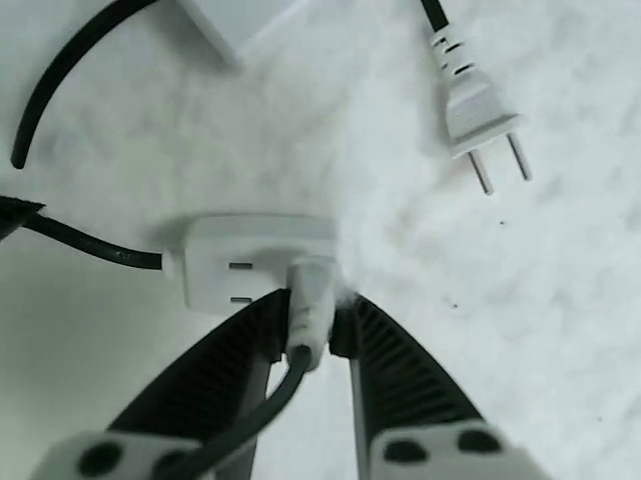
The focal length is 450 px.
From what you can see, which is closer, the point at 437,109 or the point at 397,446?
the point at 397,446

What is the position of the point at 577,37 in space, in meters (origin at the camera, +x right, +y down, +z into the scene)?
(0.068, -0.050, 0.117)

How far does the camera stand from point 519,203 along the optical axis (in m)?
0.134

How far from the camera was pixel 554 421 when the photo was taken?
0.530ft

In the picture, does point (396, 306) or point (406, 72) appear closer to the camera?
point (406, 72)

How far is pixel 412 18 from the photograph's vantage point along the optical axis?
0.386 ft

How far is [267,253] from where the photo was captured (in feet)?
0.459

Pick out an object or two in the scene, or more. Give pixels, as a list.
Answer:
- white outlet socket (251, 259)
- loose white plug (484, 107)
- white two-prong plug (312, 275)

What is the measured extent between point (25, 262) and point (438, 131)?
5.37 inches

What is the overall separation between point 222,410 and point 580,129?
0.117 meters

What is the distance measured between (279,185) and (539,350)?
0.102m

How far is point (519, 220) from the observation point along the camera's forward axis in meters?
0.136

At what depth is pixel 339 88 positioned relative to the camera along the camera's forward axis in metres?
0.126

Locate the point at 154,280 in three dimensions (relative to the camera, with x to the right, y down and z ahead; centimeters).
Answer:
(-5.3, 1.6, 15.1)

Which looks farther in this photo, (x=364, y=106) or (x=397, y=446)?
(x=364, y=106)

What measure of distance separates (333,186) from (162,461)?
8.7 centimetres

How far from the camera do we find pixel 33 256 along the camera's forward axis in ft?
0.486

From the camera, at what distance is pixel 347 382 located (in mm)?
159
